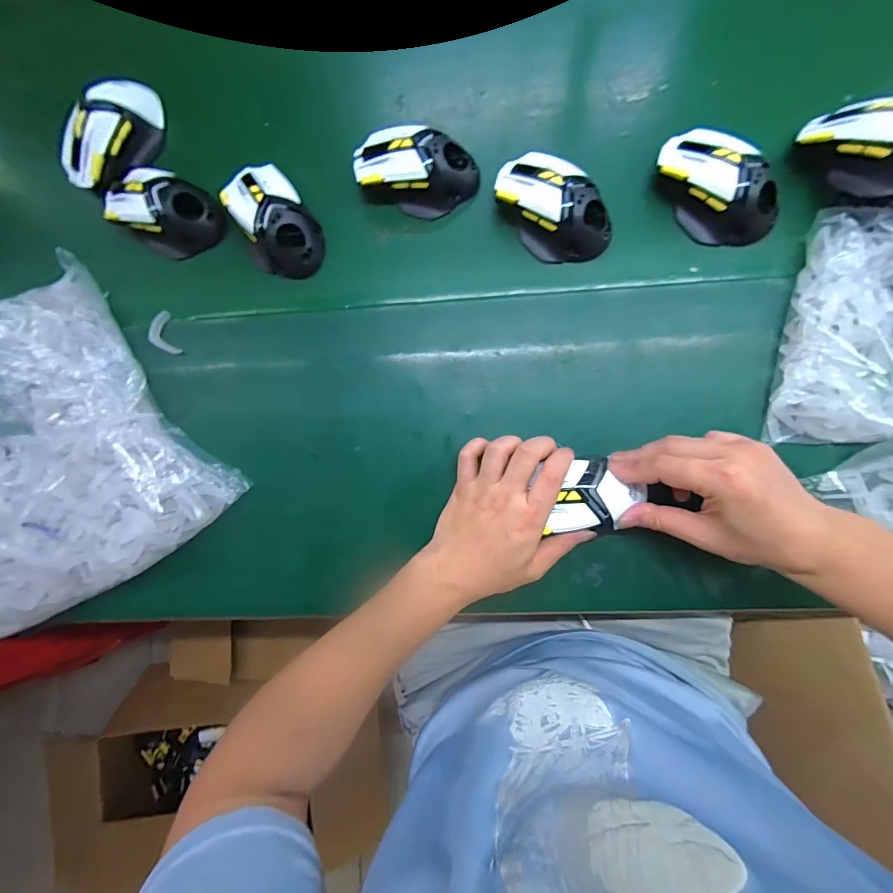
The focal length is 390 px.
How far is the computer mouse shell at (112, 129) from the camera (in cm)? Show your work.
Edge pixels: (107, 79), (106, 190)
Real size ≈ 11.6 cm
Apparent size = sqrt((107 - 106)^2 + (190 - 79)^2) = 111 px
Distance = focal length * real size / apparent size = 390 * 11.6 / 111 = 40.8 cm
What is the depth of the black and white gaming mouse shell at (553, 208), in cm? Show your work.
Edge pixels: (498, 207), (606, 207)
Real size ≈ 10.2 cm
Apparent size = 606 - 498 = 108 px
Distance = focal length * real size / apparent size = 390 * 10.2 / 108 = 36.8 cm
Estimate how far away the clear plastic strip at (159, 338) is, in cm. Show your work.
Edge pixels: (161, 311), (177, 355)
Real size ≈ 4.7 cm
Apparent size = sqrt((177 - 161)^2 + (355 - 311)^2) = 47 px
Distance = focal length * real size / apparent size = 390 * 4.7 / 47 = 39.0 cm
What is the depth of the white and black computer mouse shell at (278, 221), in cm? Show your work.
Edge pixels: (239, 171), (312, 276)
Real size ≈ 12.5 cm
Apparent size = sqrt((312 - 239)^2 + (276 - 171)^2) = 128 px
Distance = focal length * real size / apparent size = 390 * 12.5 / 128 = 38.1 cm
